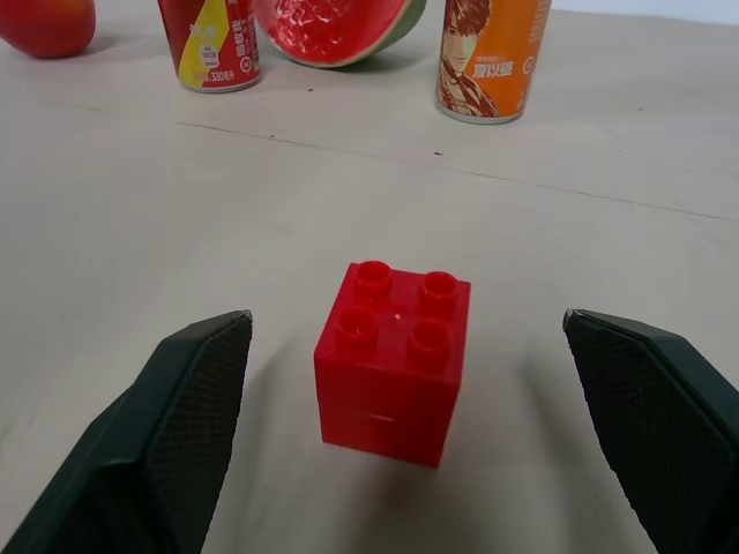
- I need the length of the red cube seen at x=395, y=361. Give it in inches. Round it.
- 2 in.
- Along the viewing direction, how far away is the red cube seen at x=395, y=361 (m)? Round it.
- 0.10 m.
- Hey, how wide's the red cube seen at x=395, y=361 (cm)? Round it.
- 3 cm.
